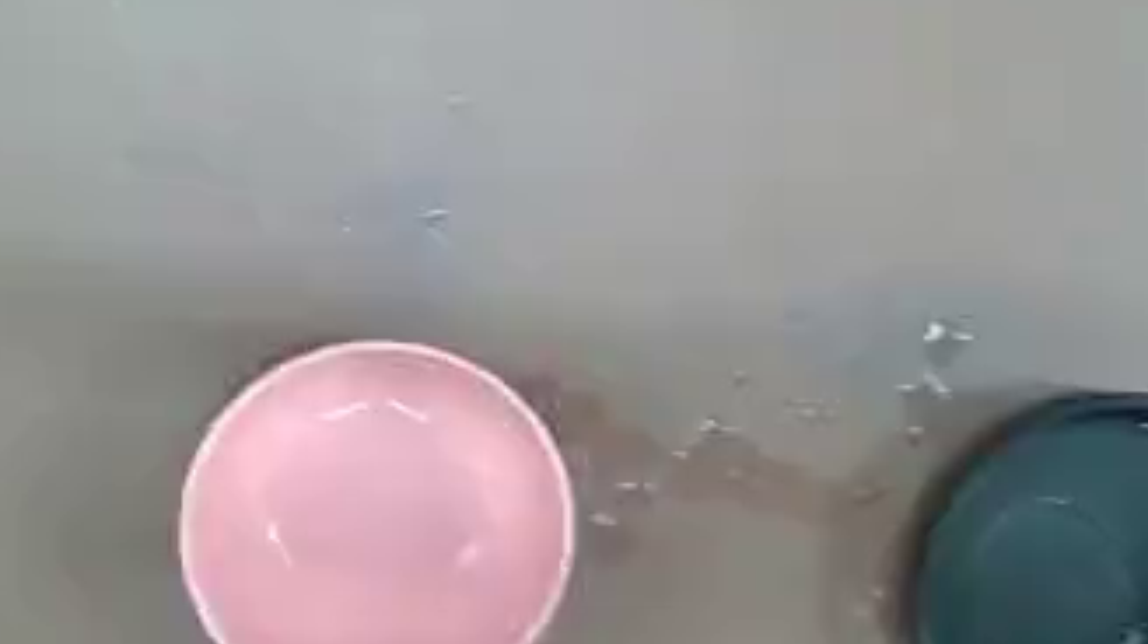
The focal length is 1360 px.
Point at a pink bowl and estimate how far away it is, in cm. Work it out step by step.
Pixel: (376, 519)
Edge pixels: (180, 530), (572, 530)
Span in pixels = 572 - 180 = 392 px
Real span ~ 13.6 cm
Distance = focal length * real span / span in pixels = 1360 * 13.6 / 392 = 47.2 cm
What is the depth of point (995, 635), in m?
0.555
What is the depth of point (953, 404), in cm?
53.9
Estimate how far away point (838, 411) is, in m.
0.534
